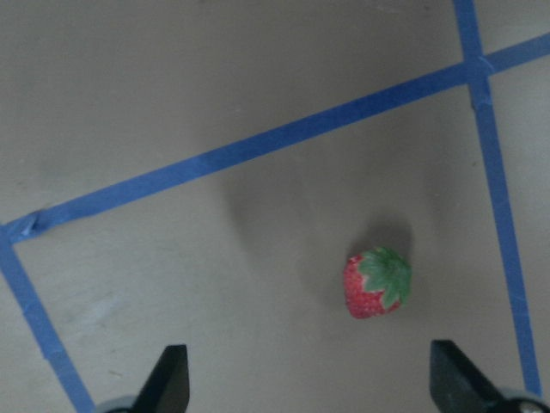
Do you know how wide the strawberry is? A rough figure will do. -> The breadth of the strawberry is about 3cm.
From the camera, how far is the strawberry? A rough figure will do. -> Judging by eye, the strawberry is 18cm from the camera.
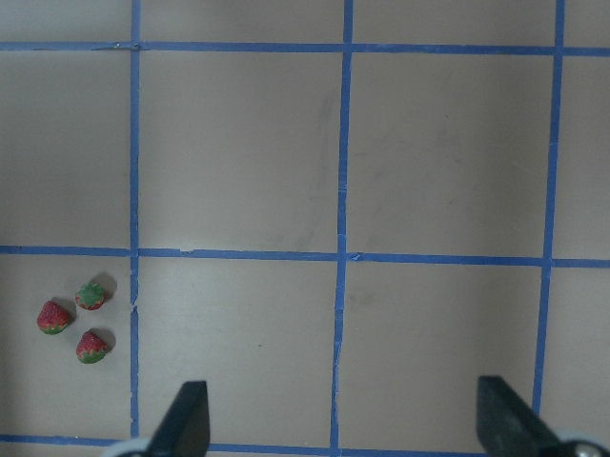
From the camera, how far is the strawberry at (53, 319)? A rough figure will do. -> Judging by eye, the strawberry at (53, 319) is 51cm from the camera.
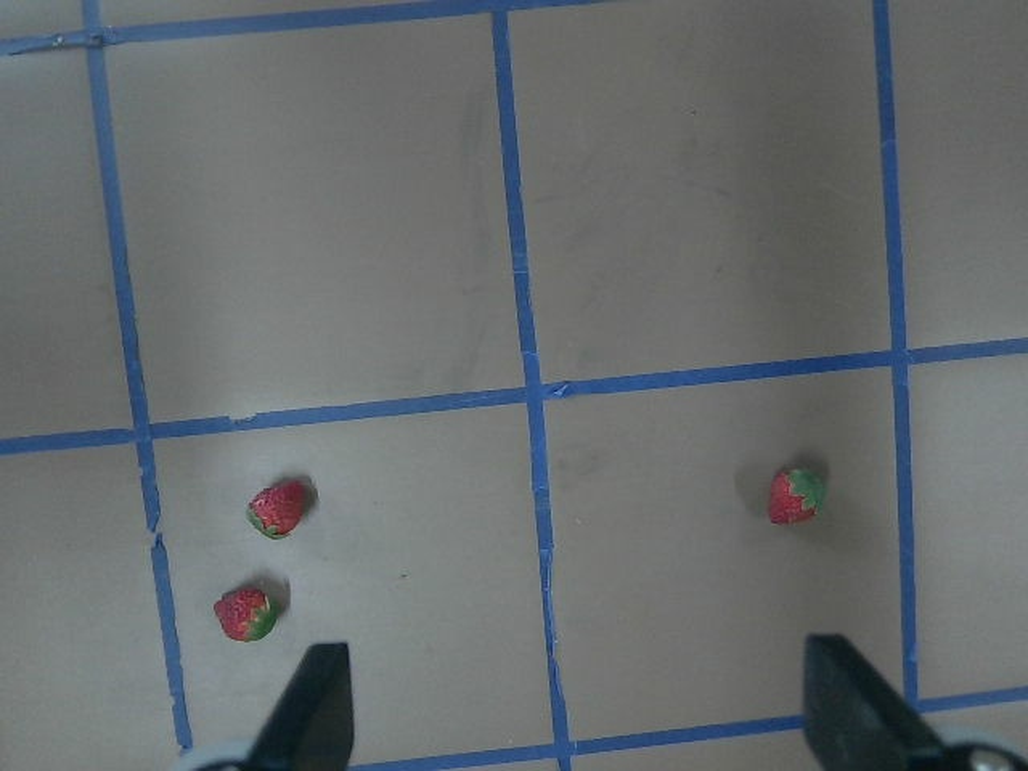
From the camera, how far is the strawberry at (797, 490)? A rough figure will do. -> Judging by eye, the strawberry at (797, 490) is 46cm from the camera.
